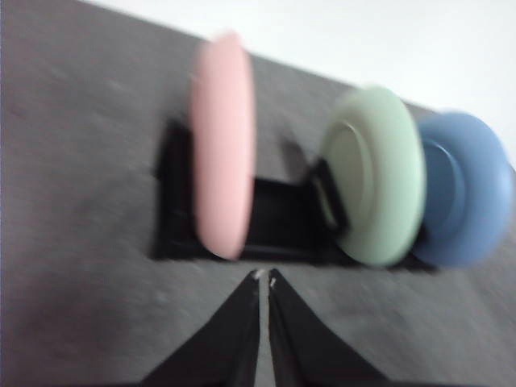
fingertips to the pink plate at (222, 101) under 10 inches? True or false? true
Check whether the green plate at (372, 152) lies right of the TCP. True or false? true
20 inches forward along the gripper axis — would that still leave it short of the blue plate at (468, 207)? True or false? false
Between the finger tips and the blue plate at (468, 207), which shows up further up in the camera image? the blue plate at (468, 207)
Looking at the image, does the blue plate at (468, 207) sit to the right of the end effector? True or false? true
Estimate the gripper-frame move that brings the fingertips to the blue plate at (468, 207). 8.5 inches right, 3.1 inches down, 10.0 inches forward
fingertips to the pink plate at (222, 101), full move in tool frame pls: 1.1 inches left, 1.7 inches up, 5.6 inches forward
